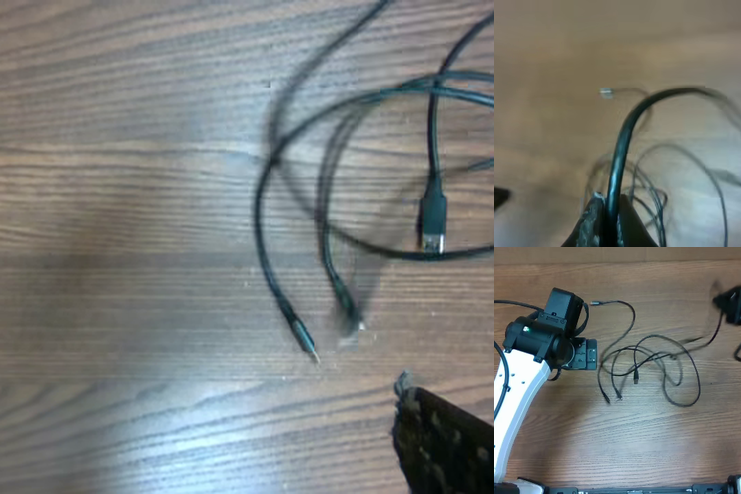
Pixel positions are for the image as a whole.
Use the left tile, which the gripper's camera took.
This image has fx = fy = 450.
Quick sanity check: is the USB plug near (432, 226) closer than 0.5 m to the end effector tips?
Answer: yes
